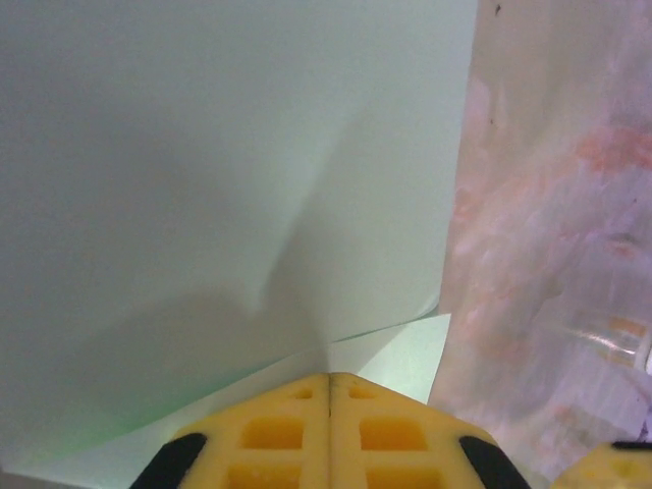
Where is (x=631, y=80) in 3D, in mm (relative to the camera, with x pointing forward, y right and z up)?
(174, 134, 72)

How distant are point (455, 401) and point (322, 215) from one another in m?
0.099

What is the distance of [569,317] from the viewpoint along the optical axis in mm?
201

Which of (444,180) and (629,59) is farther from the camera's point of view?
(629,59)

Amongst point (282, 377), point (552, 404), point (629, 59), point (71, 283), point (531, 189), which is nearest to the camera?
point (71, 283)

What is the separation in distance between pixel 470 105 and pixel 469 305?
6.3 cm

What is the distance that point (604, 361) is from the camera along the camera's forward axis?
0.275 meters

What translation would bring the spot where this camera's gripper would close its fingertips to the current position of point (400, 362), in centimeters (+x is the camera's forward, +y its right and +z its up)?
(1.8, 2.0, -0.3)

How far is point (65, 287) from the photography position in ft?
0.181

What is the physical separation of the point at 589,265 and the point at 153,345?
8.31 inches

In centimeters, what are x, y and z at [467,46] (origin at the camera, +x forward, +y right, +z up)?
(9.7, 3.5, 4.9)

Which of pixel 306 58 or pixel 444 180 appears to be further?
pixel 444 180

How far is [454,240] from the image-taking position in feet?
0.378

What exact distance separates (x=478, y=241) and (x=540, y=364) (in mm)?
103

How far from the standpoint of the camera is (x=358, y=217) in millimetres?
88

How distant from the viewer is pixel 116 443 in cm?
6.5

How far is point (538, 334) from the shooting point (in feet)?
0.586

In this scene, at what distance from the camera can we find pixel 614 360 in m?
0.296

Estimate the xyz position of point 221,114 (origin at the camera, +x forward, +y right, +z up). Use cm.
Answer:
(6.3, -1.7, 2.1)

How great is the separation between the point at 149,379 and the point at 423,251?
7.1 centimetres

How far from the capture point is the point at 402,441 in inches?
2.83

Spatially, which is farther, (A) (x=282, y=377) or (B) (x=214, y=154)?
(A) (x=282, y=377)

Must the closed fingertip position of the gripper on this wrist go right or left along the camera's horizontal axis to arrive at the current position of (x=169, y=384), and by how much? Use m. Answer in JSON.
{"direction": "left", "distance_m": 0.028}

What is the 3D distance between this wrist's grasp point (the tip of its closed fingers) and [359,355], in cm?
0.9

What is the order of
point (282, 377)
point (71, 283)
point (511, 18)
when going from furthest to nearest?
point (511, 18)
point (282, 377)
point (71, 283)

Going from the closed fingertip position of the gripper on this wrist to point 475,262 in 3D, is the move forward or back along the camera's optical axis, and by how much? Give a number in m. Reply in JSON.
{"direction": "forward", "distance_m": 0.031}

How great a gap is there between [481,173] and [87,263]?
10.1cm
